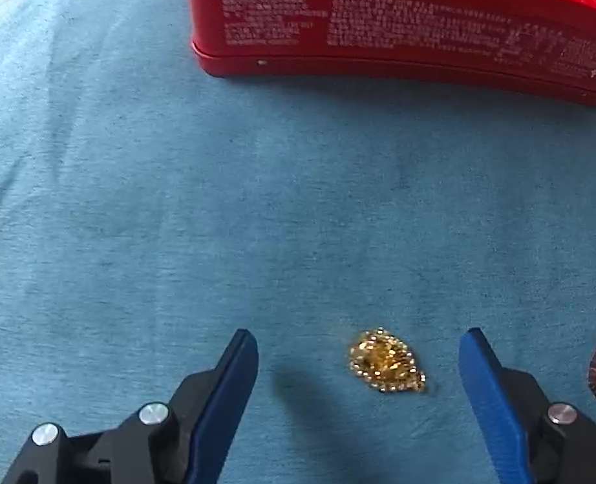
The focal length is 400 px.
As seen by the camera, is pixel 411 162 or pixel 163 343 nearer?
pixel 163 343

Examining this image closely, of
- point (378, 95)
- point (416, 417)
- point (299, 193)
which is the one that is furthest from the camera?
point (378, 95)

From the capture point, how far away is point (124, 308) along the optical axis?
141 millimetres

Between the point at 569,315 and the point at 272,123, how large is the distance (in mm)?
159

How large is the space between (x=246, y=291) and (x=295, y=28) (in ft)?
0.37

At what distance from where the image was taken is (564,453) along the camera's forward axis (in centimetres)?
5.4

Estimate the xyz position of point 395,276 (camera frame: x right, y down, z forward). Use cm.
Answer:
(3.7, 1.3, 14.9)

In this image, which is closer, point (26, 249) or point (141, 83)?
point (26, 249)

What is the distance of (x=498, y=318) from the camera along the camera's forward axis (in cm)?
14.4

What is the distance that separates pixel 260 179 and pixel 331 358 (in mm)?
76

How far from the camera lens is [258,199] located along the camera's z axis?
0.518ft

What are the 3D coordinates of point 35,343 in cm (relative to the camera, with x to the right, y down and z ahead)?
(-10.9, 4.0, 13.3)

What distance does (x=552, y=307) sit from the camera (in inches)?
5.75

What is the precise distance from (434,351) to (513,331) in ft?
0.12

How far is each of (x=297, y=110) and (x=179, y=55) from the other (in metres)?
0.07

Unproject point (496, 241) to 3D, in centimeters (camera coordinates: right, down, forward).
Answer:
(8.5, 0.0, 15.6)

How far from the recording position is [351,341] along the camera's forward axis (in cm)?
14.0

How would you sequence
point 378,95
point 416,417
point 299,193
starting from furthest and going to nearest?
point 378,95 → point 299,193 → point 416,417

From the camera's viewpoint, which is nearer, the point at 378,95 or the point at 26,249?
the point at 26,249

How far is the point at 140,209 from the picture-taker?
0.506 ft

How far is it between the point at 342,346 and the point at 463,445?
2.39 inches

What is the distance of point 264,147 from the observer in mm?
166

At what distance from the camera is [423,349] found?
0.14 meters
